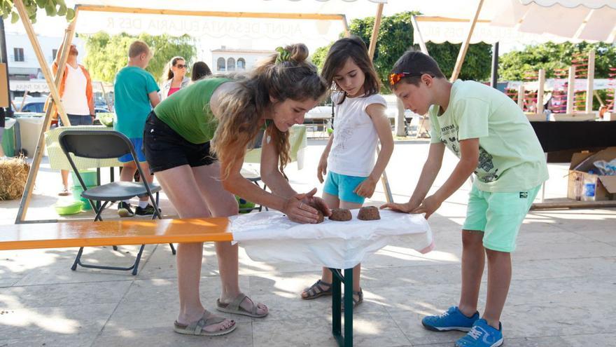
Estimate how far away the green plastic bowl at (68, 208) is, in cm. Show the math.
Edges: (55, 209), (82, 206)
Actual span ≈ 29.2 cm
Span in pixels = √((82 − 55)² + (209 − 206)²) = 27 px
Focal length ≈ 500 px
Distance from the camera = focal length × actual span / span in pixels = 500 × 29.2 / 27 = 540.7 cm
